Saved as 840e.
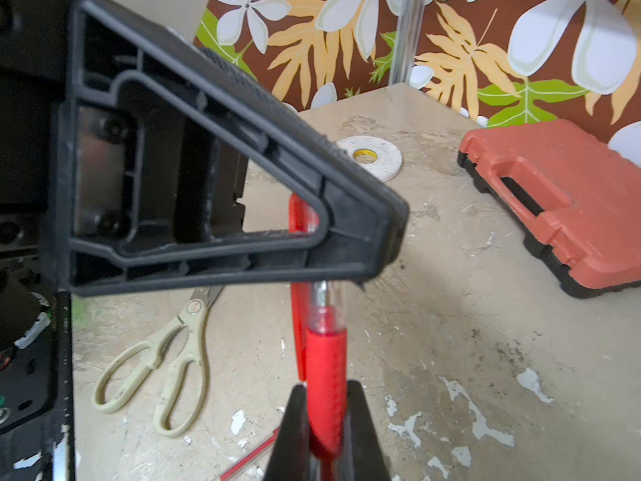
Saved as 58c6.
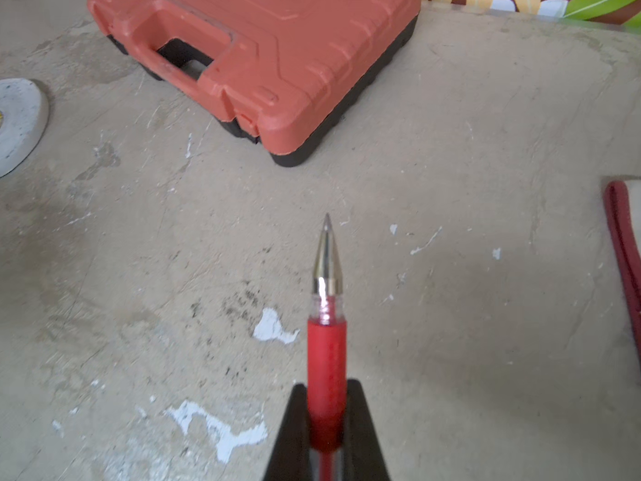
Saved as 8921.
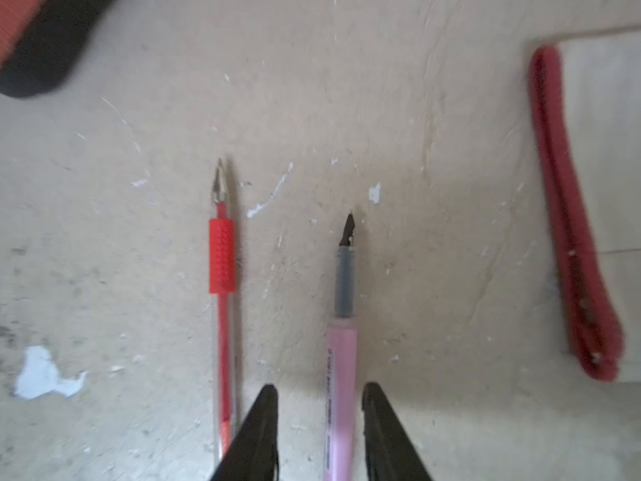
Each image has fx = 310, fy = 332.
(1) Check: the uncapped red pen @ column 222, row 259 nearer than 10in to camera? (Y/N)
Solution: Y
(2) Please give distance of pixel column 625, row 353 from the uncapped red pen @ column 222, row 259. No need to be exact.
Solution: 6in
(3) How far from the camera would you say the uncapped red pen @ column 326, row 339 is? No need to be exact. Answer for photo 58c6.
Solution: 3in
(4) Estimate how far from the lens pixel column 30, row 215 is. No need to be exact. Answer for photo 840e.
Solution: 3in
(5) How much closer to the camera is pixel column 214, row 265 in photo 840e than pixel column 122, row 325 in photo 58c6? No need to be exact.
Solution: 6in
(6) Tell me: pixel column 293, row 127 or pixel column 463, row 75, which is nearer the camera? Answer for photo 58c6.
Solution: pixel column 293, row 127
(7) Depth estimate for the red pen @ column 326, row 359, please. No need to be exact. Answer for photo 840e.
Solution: 3in
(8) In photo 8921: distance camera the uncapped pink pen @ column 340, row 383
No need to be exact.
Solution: 5in
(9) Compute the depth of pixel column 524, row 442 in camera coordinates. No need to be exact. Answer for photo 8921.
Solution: 5in
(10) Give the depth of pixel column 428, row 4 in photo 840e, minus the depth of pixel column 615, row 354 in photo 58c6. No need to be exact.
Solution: 18in
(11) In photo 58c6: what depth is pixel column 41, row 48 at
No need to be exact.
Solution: 14in
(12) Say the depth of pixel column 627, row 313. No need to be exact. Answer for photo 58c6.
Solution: 8in
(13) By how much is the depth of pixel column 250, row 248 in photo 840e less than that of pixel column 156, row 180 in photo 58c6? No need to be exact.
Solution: 8in
